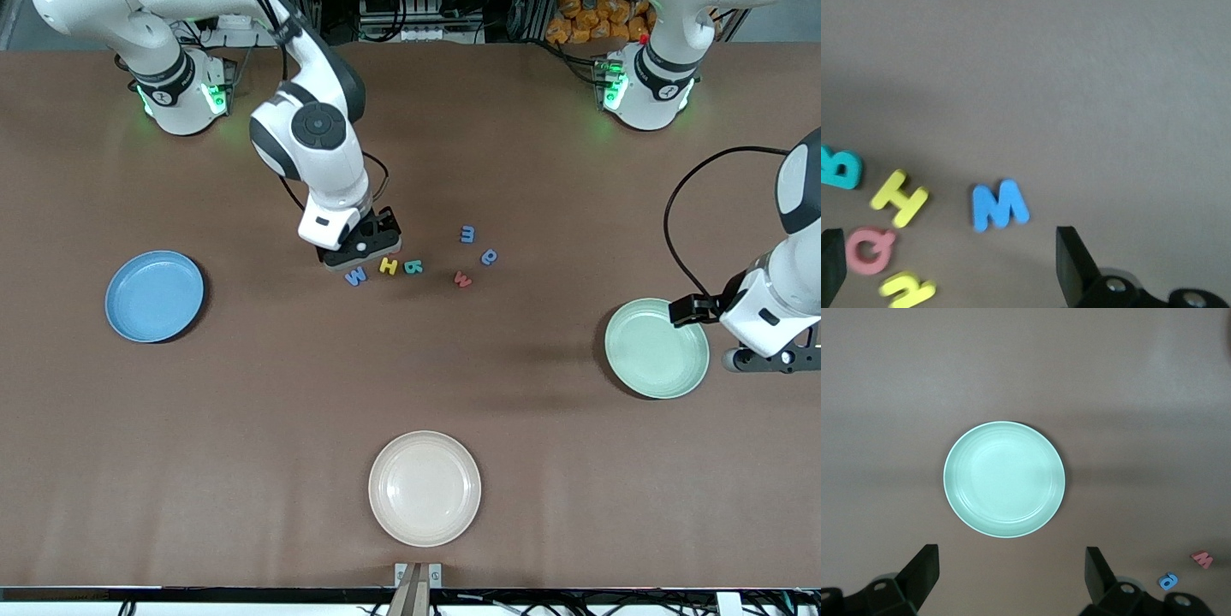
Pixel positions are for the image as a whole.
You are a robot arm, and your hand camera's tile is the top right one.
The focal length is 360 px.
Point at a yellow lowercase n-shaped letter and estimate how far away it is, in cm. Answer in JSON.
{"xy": [906, 292], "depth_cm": 25.9}
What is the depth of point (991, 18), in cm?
25.4
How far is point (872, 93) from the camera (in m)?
0.260
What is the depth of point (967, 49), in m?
0.255
